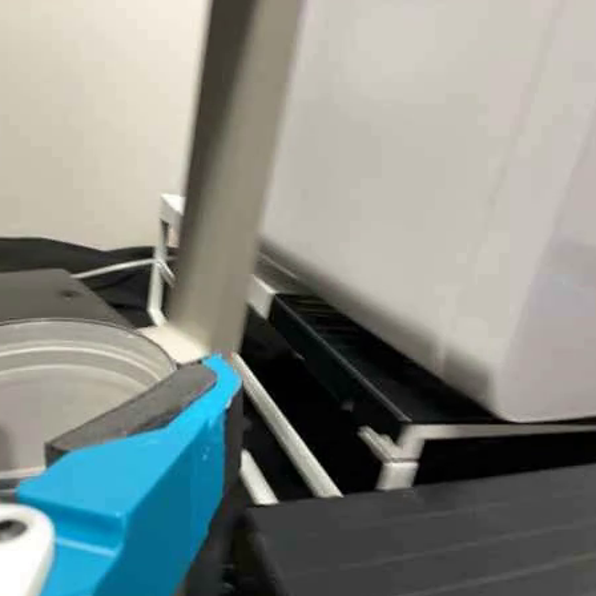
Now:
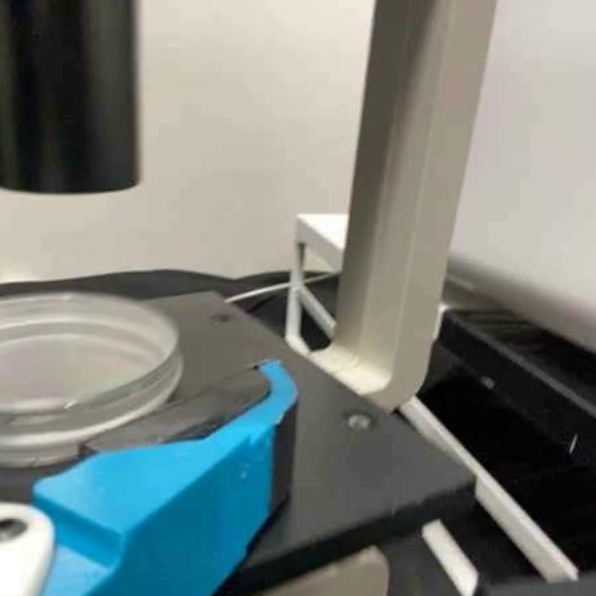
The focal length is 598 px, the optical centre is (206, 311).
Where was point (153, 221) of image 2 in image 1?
[19, 190]
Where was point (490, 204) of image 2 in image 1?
[309, 205]
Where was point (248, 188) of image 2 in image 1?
[117, 165]
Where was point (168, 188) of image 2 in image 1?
[35, 158]
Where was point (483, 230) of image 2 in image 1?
[303, 227]
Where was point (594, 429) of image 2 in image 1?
[364, 393]
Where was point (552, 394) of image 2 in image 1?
[340, 365]
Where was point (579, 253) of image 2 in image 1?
[367, 252]
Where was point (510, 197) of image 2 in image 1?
[323, 201]
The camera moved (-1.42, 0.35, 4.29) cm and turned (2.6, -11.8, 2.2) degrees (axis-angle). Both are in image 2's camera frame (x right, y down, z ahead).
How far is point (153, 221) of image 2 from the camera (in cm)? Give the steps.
Match in image 1: (19, 190)
Lens distortion: small
Corrected for the turn = (19, 190) rotated by (-2.6, 11.8, -2.2) degrees = (145, 227)
Parallax in x = 145 - 153 = -8 px, too small to triangulate
Estimated depth ≈ 84.6 cm
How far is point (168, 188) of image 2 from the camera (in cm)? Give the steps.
Match in image 1: (35, 158)
Lens distortion: small
Corrected for the turn = (35, 158) rotated by (-2.6, 11.8, -2.2) degrees = (159, 196)
Parallax in x = 159 - 168 = -9 px, too small to triangulate
Estimated depth ≈ 83.2 cm
